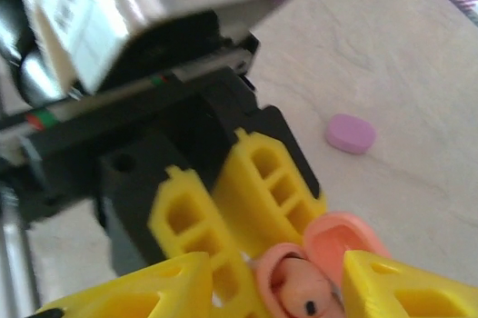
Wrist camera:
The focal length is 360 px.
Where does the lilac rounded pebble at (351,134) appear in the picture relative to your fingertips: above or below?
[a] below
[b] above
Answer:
[b] above
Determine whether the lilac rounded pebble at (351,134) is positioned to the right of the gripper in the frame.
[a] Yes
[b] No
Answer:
[a] Yes
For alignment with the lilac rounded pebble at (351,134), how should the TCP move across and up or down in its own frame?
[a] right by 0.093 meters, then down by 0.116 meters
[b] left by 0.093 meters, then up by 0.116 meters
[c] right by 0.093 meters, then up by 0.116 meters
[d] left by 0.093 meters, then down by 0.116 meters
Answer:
[a] right by 0.093 meters, then down by 0.116 meters
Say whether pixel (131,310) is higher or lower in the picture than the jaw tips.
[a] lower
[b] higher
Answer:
[a] lower
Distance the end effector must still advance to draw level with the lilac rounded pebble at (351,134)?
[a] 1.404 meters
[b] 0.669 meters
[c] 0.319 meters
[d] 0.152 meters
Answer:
[c] 0.319 meters
